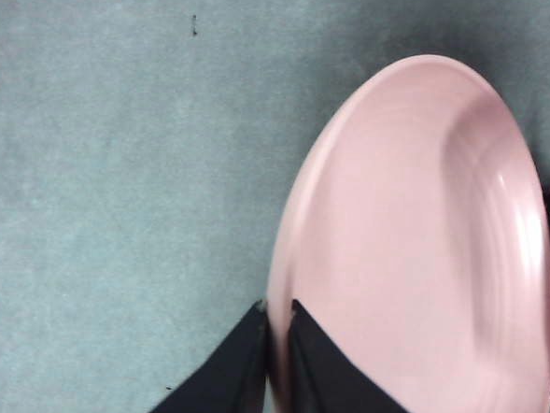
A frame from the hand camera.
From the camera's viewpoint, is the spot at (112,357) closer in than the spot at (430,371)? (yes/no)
No
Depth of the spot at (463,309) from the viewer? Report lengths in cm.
Around 20.8 cm.
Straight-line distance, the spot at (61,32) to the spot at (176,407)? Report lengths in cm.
I'd say 34.2 cm.
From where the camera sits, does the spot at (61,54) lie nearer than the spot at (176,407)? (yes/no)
No
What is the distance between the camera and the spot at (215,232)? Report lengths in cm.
Looks like 29.2 cm.
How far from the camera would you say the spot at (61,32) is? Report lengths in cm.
Depth: 33.2 cm.
